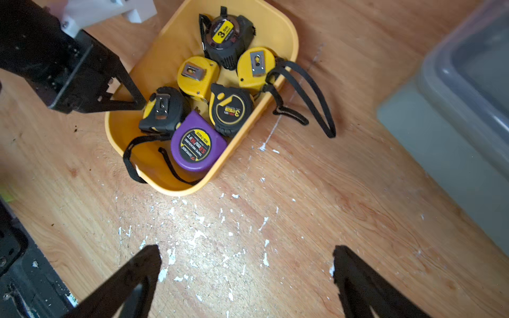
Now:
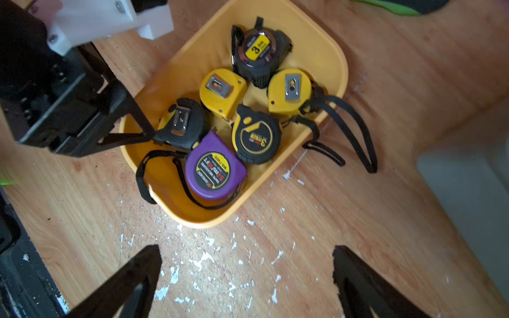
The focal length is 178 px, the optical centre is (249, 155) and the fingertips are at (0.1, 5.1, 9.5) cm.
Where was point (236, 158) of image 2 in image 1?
[215, 131]
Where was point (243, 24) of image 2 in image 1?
[209, 13]
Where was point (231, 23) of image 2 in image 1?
[197, 13]
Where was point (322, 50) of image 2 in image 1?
[278, 27]
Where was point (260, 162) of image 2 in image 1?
[236, 131]
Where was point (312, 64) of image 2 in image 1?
[273, 41]
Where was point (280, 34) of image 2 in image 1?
[242, 19]
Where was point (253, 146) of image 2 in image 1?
[228, 118]
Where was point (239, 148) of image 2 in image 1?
[216, 121]
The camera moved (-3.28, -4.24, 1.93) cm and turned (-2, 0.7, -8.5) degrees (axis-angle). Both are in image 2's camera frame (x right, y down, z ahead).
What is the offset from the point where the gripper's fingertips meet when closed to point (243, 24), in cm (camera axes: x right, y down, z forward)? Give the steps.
In image 1: (209, 13)
Lens distortion: small, but non-square pixels can throw off triangulation
Depth ≈ 23.2 cm
Right of the camera ≈ -0.7 cm
Down from the camera ≈ -15.9 cm
From the fingertips = (right, down, depth) − fingertips = (-0.7, -15.9, 23.2) − (0.1, 5.1, 9.5) = (-0.8, -21.0, 13.7) cm
Would closing now pinch that exact spot? no
